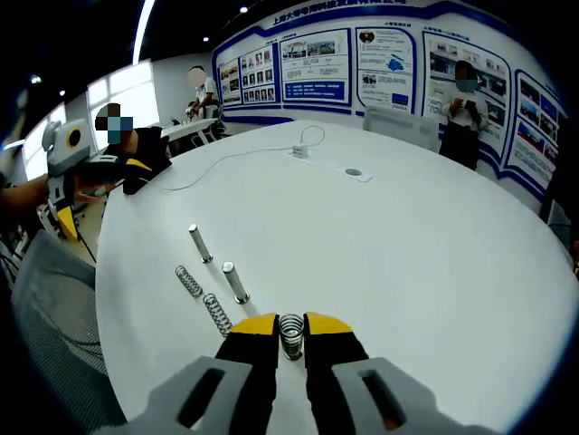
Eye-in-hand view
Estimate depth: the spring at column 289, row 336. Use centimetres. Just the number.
10
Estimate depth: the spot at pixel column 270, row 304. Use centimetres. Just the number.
19
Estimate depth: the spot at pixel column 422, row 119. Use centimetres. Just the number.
73
